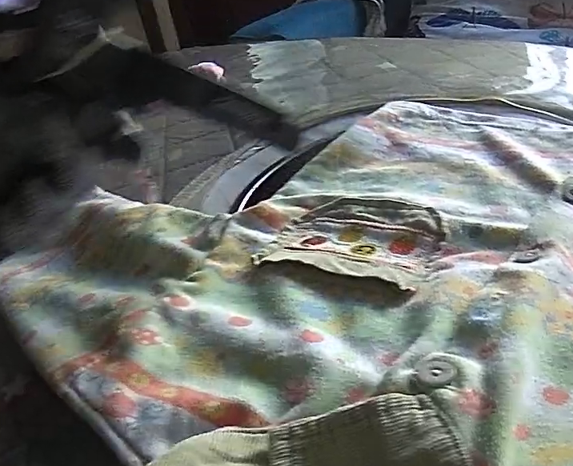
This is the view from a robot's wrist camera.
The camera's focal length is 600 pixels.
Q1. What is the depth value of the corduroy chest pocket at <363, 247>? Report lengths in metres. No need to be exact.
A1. I'd say 0.29 metres.

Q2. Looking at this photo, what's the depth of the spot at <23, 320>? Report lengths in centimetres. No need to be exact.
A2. Roughly 28 centimetres.

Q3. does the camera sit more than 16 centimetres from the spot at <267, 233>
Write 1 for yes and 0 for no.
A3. 1

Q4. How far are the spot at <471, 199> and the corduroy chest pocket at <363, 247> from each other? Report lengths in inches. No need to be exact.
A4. The distance is about 3 inches.

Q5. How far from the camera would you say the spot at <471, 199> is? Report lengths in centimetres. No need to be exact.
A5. It's roughly 32 centimetres from the lens.

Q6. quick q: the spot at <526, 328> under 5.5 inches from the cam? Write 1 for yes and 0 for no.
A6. 0

